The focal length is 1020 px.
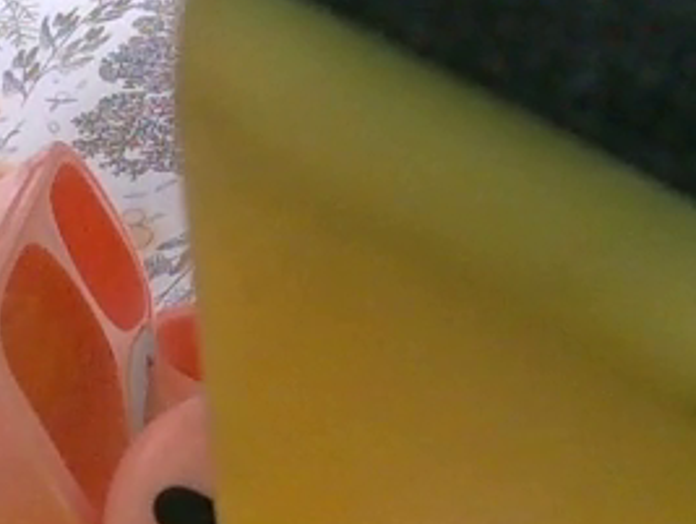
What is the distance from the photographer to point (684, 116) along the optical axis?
29 millimetres

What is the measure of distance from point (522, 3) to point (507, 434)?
14 millimetres

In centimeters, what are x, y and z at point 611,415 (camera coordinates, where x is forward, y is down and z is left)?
(3.2, 0.5, -0.8)

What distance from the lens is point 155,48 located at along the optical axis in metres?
0.428

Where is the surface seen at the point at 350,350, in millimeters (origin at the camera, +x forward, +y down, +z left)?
(36, 3, 0)

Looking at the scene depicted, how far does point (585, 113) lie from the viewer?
0.030m

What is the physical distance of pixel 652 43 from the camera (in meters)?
0.029

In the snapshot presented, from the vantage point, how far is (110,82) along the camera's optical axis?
1.347 ft

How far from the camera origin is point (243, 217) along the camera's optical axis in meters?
0.033

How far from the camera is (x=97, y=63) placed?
42.0cm

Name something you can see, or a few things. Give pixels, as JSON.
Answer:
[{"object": "raised lid", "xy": [6, 397]}]

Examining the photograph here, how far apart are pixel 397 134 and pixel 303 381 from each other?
0.011m

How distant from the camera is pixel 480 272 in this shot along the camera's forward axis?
3.1 cm

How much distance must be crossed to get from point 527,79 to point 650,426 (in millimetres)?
11
